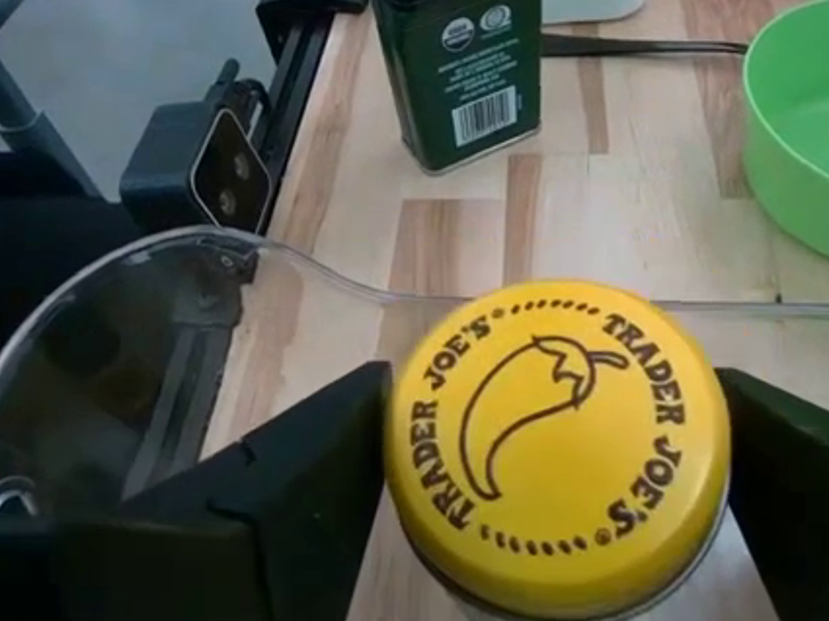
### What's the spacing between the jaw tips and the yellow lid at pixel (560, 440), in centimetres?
approx. 2.7 centimetres

